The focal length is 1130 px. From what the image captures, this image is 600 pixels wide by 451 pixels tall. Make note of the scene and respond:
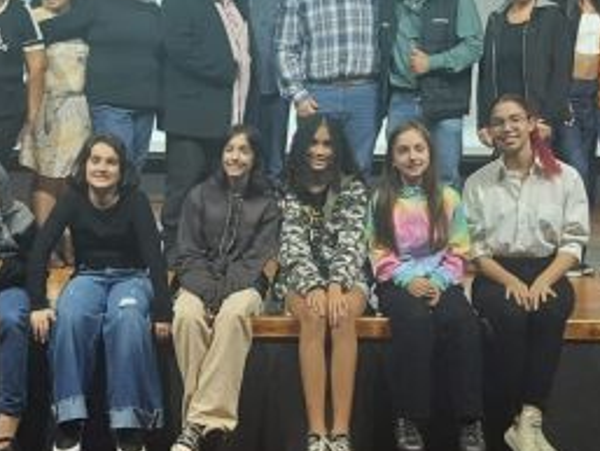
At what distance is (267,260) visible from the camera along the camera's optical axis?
3449 mm

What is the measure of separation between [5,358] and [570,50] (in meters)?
2.50

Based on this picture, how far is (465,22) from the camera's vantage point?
14.9 feet

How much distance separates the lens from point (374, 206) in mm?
3495

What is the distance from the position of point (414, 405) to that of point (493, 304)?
1.25ft

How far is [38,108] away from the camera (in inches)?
169

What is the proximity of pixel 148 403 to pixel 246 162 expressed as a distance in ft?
2.52

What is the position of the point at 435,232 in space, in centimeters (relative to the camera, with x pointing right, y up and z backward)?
(41, -2, -345)

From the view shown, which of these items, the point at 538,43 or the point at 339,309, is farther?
the point at 538,43

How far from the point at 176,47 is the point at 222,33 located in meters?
0.20

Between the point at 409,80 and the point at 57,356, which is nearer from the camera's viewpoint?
the point at 57,356

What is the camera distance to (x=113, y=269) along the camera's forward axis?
3399 mm

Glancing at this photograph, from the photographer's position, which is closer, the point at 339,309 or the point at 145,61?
the point at 339,309

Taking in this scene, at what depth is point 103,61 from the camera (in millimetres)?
4358

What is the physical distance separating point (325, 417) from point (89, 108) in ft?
5.74

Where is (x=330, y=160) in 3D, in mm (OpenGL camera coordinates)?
(92, 201, -3457)

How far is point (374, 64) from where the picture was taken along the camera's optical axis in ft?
14.8

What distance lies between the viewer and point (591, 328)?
135 inches

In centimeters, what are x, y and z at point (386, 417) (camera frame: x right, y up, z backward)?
(25, -56, -341)

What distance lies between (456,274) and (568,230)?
1.29ft

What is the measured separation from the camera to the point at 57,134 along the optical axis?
14.4 ft
